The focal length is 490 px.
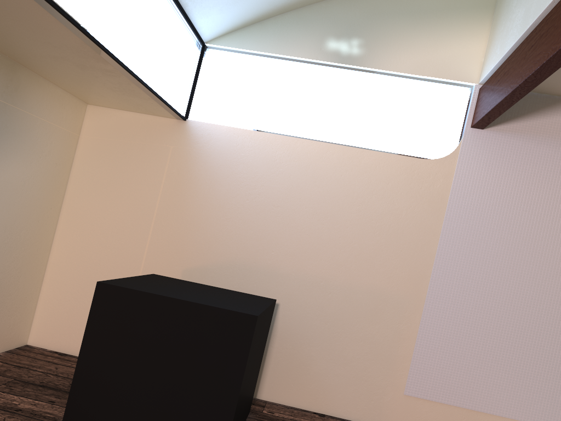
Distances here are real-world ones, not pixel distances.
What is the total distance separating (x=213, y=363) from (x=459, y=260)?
1.92 m

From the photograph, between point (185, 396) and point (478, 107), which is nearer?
point (185, 396)

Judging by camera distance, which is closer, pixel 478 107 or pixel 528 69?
pixel 528 69

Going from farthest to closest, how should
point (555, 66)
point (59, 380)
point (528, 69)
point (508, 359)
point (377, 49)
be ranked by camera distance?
point (377, 49), point (508, 359), point (59, 380), point (528, 69), point (555, 66)

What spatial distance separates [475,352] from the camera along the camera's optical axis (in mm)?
3393

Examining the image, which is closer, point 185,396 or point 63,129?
point 185,396

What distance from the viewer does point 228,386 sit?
8.06 feet

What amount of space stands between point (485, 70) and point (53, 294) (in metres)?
3.57

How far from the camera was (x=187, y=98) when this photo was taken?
370cm

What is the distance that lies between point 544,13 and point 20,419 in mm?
3405

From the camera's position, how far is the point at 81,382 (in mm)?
2536

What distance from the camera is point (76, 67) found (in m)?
2.81

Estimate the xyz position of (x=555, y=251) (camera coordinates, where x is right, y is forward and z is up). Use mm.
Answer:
(1898, 3347, -148)

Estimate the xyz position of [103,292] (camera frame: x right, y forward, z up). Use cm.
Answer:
(-92, 253, -33)

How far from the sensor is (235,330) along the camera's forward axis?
245 cm

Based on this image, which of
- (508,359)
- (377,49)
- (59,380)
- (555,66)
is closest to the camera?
(555,66)

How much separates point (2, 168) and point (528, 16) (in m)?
3.21

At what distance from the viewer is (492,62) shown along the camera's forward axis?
3.23 m

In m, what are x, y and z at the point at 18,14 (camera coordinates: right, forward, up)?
(-1.16, 2.15, 0.95)

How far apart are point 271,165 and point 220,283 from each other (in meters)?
0.96

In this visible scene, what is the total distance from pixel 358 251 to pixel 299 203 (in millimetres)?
551

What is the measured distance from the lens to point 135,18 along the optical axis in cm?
273

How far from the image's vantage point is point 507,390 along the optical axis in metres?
3.37
